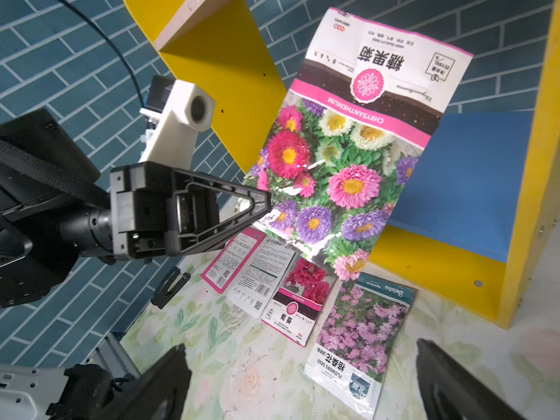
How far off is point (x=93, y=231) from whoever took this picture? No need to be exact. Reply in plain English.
Point (x=93, y=231) is at a depth of 21 centimeters.
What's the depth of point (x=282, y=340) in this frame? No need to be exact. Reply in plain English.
In this image, the depth of point (x=282, y=340) is roughly 40 centimeters.
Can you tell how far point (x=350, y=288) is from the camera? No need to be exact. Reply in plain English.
From where the picture was taken, point (x=350, y=288) is about 39 centimeters away.
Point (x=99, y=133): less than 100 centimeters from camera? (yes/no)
yes
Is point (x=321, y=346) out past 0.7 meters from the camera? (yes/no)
no
